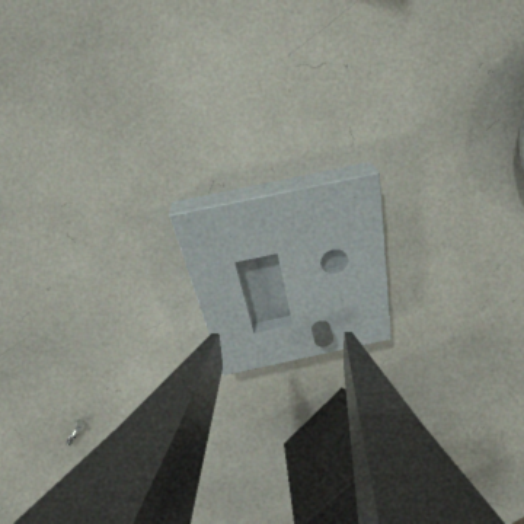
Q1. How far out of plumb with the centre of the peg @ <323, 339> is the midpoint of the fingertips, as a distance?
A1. about 3.9 cm

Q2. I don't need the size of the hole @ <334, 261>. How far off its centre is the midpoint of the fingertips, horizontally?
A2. about 2.8 cm

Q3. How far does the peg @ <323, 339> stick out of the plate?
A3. about 0.8 cm

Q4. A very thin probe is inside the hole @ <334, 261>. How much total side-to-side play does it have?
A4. about 1.2 cm

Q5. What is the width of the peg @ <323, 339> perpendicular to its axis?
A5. about 0.9 cm

